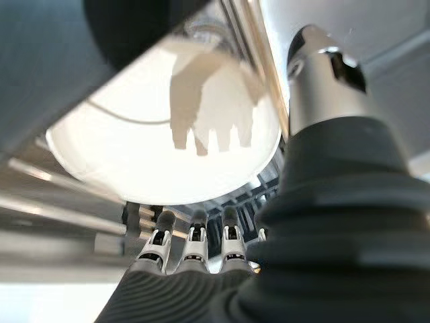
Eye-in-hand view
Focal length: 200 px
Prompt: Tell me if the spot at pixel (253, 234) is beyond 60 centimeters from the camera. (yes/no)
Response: no

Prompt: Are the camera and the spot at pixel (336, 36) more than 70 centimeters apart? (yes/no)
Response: no

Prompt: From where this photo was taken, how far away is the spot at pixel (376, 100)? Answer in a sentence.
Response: Measured from the camera, the spot at pixel (376, 100) is 32.8 centimeters away.

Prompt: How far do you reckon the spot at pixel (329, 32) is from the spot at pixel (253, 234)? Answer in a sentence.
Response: The estimated distance from the spot at pixel (253, 234) to the spot at pixel (329, 32) is 34.2 centimeters.

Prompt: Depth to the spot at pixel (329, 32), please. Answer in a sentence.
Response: The spot at pixel (329, 32) lies at roughly 32.8 centimeters from the camera.

